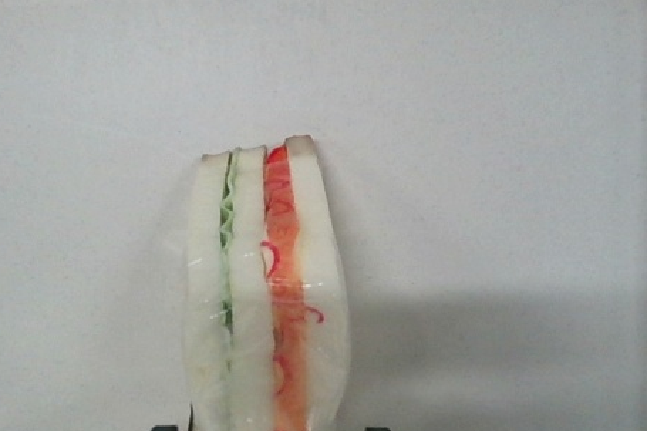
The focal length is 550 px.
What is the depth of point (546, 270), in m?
0.234
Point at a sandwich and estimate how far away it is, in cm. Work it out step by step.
Position in the image: (268, 340)
Opposite edges: (188, 376), (349, 366)
Span in the image = √((349 - 188)² + (376 - 366)²) = 161 px
Real span ≈ 4.6 cm
Depth = focal length · real span / span in the image = 550 · 4.6 / 161 = 15.7 cm
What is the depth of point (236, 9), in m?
0.219
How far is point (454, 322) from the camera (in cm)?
23.6
